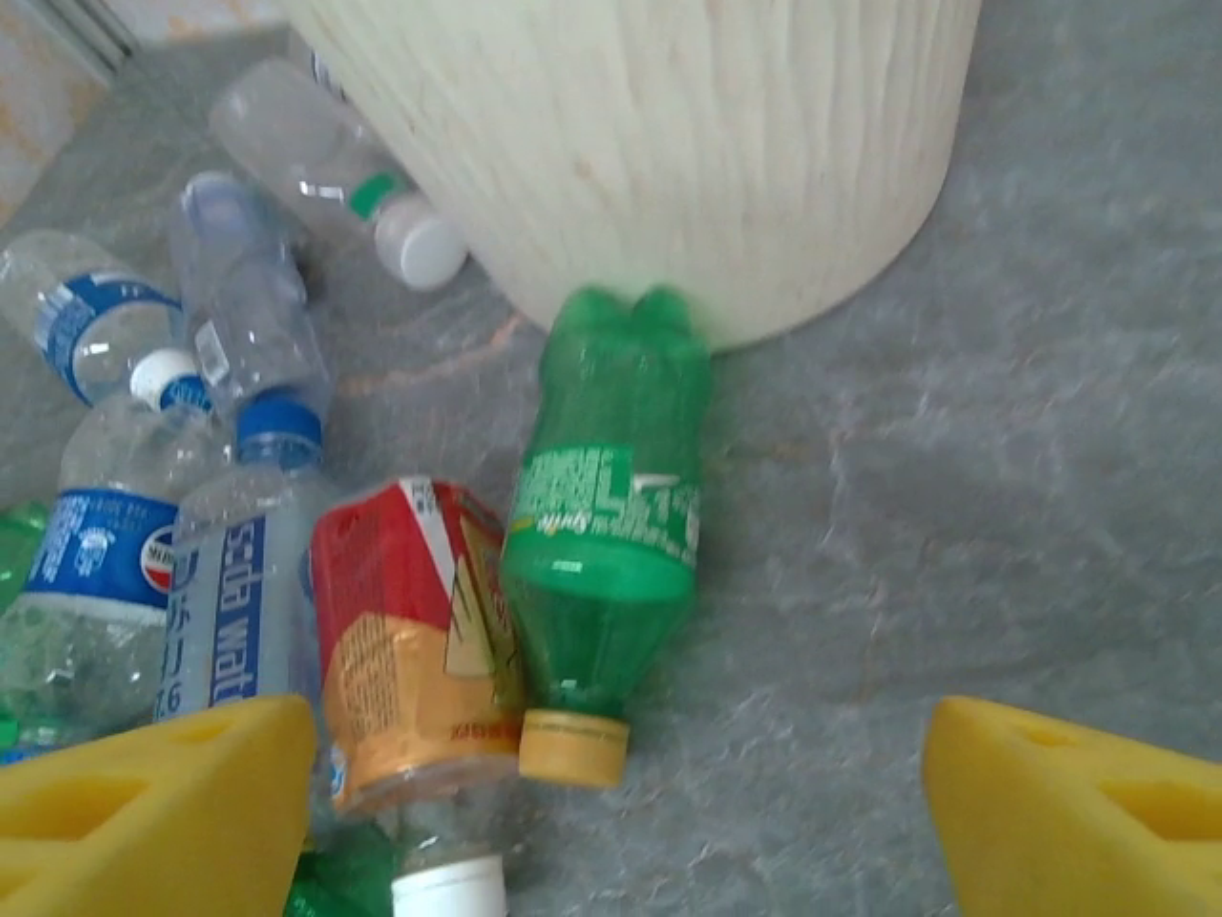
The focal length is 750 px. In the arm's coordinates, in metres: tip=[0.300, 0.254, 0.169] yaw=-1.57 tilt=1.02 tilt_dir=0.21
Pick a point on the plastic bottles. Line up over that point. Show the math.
Plastic bottles: at (608, 516)
Going straight down, the gripper lands at: (785, 821)
Error right in the picture ~ -0.034 m
Error up in the picture ~ 0.076 m
Picture right, in the arm's axes = (cos(yaw), sin(yaw)) = (cos(-1.57), sin(-1.57)) = (0.001, -1.000)
Picture up, in the arm's axes = (-sin(yaw), cos(yaw)) = (1.000, 0.001)
Move = error right * picture right + error up * picture up = -0.034 * (0.001, -1.000) + 0.076 * (1.000, 0.001) = (0.076, 0.034) m
Goal = tip + move = (0.300, 0.254) + (0.076, 0.034) = (0.376, 0.288) m
Distance to move = sqrt(0.076**2 + 0.034**2) = 0.083 m
Lined up before moving (within 0.02 m)? 0.083 >= 0.02, so no
